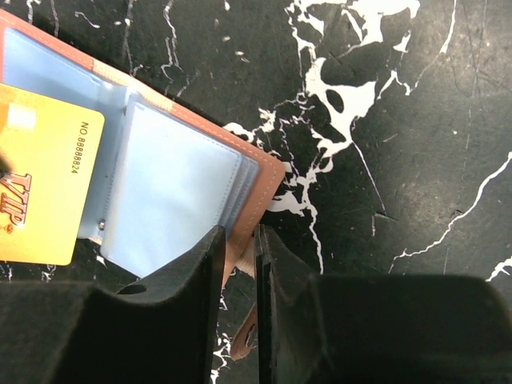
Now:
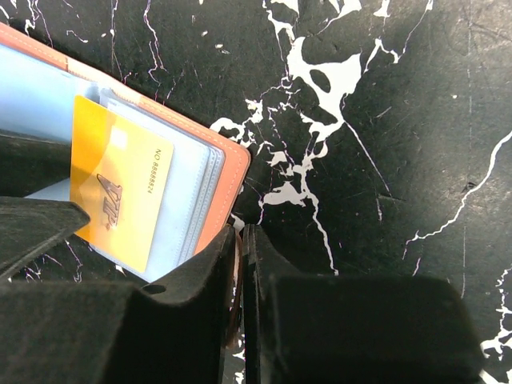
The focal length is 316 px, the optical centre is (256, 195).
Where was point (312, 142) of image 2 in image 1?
[319, 157]
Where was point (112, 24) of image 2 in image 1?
[128, 13]
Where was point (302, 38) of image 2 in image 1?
[323, 59]
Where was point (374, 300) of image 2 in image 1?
on the gripper
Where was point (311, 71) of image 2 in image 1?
[327, 91]
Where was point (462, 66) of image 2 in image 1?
[465, 106]
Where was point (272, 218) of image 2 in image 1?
[269, 224]
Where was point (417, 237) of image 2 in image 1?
[404, 254]
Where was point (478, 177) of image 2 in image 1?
[466, 205]
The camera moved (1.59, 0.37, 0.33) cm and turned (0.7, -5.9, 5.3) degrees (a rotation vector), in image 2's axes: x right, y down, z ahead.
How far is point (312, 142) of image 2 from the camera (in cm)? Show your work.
Same point in image 1: (319, 157)
Lens distortion: small
Without the rotation = (319, 157) rotated by (-0.7, 5.9, -5.3) degrees = (350, 153)
Shift in x = 350 - 312 = 38 px
Pixels from centre = 350 - 256 = 94 px
Depth = (focal length · move right - pixels from centre · move ahead) / shift = (316 · 1.59 - 94 · 0.33) / 38 = (502.44 - 31.02) / 38 = 471.42 / 38 = 12.4 cm
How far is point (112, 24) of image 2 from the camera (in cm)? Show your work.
Same point in image 1: (128, 13)
Lens distortion: small
Without the rotation = (128, 13) rotated by (-0.7, 5.9, -5.3) degrees = (150, 35)
Shift in x = 150 - 112 = 38 px
Pixels from centre = 150 - 256 = -106 px
Depth = (focal length · move right - pixels from centre · move ahead) / shift = (316 · 1.59 - (-106) · 0.33) / 38 = (502.44 - (-34.98)) / 38 = 537.42 / 38 = 14.1 cm
